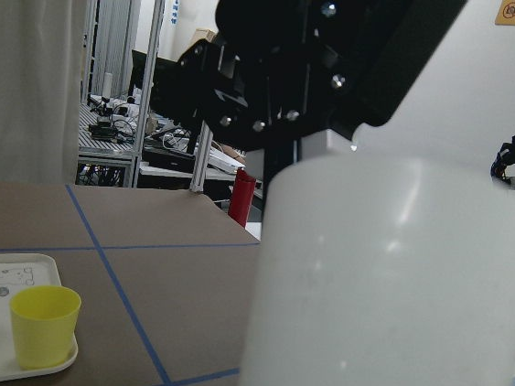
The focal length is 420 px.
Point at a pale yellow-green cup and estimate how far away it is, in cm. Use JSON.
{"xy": [44, 310], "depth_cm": 53.1}
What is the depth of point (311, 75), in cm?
15.5
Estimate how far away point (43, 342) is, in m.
0.489
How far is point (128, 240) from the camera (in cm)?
91.7
